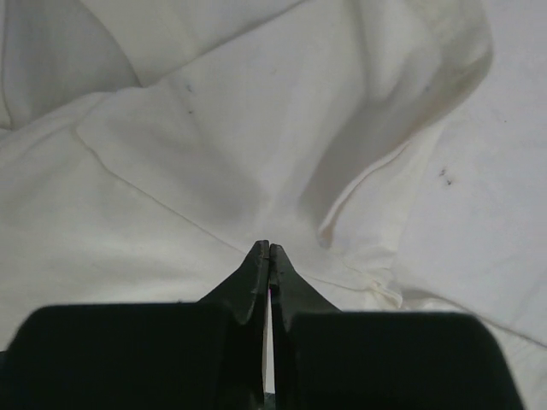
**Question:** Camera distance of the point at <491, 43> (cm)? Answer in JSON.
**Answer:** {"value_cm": 17.1}

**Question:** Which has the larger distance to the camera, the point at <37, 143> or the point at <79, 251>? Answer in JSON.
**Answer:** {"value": "point at <79, 251>"}

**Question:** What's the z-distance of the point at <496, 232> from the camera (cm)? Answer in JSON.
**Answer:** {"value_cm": 24.6}

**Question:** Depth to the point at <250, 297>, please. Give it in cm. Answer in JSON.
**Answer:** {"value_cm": 8.4}

